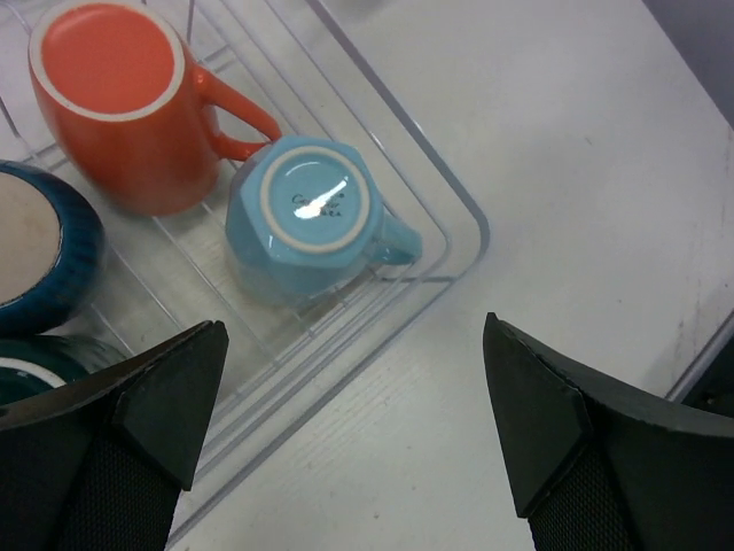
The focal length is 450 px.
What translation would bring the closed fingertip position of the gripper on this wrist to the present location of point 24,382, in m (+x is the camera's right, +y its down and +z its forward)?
(-0.127, 0.016, 0.023)

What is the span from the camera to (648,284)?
1.324 feet

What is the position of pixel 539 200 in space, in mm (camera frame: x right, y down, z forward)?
(142, -68, 383)

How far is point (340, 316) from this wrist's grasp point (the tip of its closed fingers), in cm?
17.4

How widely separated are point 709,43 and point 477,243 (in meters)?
0.37

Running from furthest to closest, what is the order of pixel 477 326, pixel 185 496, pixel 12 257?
pixel 477 326 → pixel 185 496 → pixel 12 257

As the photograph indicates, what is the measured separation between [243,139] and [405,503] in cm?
28.4

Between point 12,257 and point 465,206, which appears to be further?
point 465,206

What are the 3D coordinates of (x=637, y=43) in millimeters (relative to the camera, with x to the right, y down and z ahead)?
(262, -235, 441)

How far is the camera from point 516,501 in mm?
116

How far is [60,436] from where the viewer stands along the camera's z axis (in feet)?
0.24

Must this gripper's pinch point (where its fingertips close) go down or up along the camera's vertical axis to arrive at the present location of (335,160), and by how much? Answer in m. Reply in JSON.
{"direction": "up", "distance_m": 0.076}

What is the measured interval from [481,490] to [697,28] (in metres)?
0.52

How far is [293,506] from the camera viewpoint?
0.29m

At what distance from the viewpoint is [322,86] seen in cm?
34.2

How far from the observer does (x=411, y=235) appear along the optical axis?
0.820 feet

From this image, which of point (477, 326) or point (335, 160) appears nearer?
point (335, 160)

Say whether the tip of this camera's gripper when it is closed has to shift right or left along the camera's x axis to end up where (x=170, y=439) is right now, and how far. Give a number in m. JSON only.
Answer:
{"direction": "left", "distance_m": 0.042}

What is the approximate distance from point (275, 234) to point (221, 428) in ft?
0.55

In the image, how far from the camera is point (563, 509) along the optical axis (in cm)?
8.7

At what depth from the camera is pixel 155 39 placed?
18.8 cm

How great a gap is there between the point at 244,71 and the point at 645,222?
371 mm

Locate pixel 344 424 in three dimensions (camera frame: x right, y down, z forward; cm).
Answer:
(-2.1, 10.1, 31.2)

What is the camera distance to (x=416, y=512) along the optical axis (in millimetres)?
317

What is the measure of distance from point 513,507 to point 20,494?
0.35 meters

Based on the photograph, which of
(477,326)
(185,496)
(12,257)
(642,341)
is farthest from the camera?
(642,341)

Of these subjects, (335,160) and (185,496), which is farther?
(185,496)
